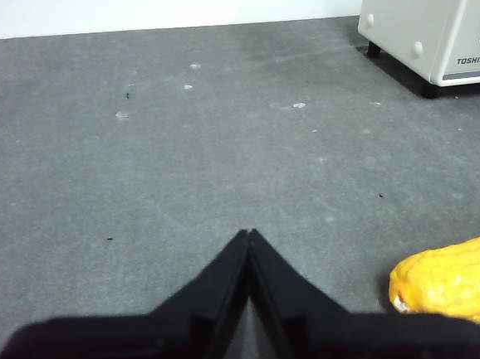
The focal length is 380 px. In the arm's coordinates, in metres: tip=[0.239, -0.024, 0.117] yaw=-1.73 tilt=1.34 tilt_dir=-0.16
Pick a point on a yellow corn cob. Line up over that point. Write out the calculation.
Yellow corn cob: at (458, 281)
Going straight down, the gripper lands: below the image
Gap right in the image: about 0.110 m
Gap up in the image: about 0.047 m
Image right, in the arm's axes = (cos(yaw), sin(yaw)) = (cos(-1.73), sin(-1.73)) = (-0.159, -0.987)
Image up, in the arm's axes = (-sin(yaw), cos(yaw)) = (0.987, -0.159)
Move = gap right * image right + gap up * image up = 0.110 * (-0.159, -0.987) + 0.047 * (0.987, -0.159) = (0.029, -0.116) m
Goal = tip + move = (0.239, -0.024) + (0.029, -0.116) = (0.268, -0.140) m
Length of the move = sqrt(0.029^2 + (-0.116)^2) = 0.120 m
Already lined up (within 0.02 m)? 0.120 >= 0.02, so no
